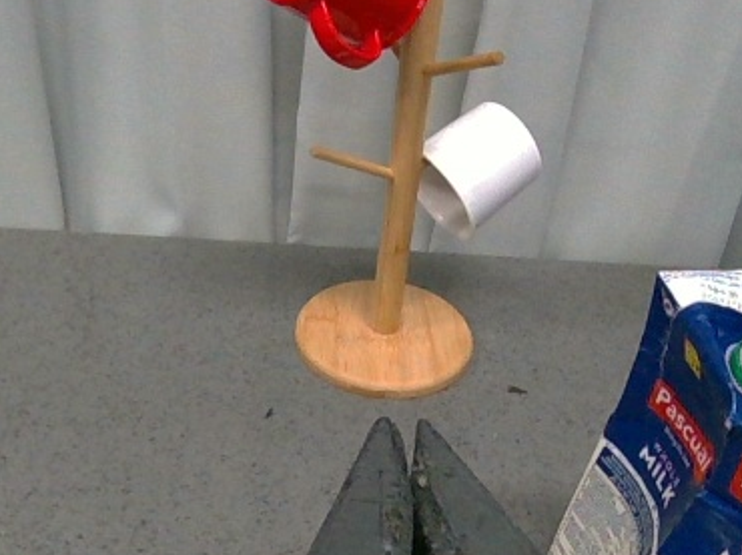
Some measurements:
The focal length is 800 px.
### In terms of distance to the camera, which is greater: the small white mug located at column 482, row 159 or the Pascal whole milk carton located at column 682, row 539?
the small white mug

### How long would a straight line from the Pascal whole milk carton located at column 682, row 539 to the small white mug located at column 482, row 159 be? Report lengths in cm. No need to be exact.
around 28 cm

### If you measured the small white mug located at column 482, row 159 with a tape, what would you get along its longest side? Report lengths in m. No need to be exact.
around 0.09 m

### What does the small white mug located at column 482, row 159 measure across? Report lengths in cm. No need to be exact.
around 6 cm

